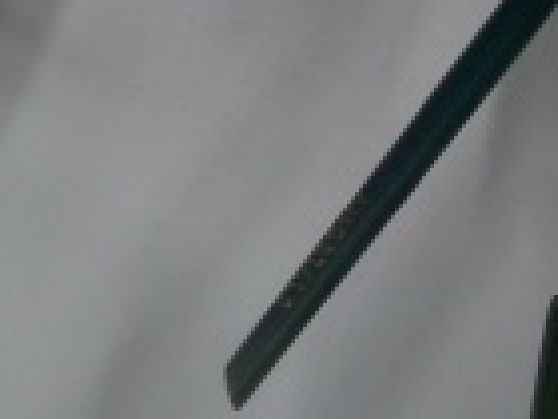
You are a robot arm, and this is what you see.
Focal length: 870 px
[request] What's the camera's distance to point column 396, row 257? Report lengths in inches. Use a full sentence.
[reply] The z-distance from the camera to point column 396, row 257 is 7.6 inches.
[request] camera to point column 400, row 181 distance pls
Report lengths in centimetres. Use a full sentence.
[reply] The distance between the lens and point column 400, row 181 is 15.4 centimetres.
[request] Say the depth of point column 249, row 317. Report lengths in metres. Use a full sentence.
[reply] The camera sees point column 249, row 317 at a depth of 0.181 metres.
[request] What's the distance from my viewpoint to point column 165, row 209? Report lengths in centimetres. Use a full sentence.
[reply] Point column 165, row 209 sits 19.3 centimetres from the camera.
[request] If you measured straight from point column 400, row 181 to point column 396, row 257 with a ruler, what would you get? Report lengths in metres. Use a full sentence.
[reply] The distance from point column 400, row 181 to point column 396, row 257 is 0.043 metres.
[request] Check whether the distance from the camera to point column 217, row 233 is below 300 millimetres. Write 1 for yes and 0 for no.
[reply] 1
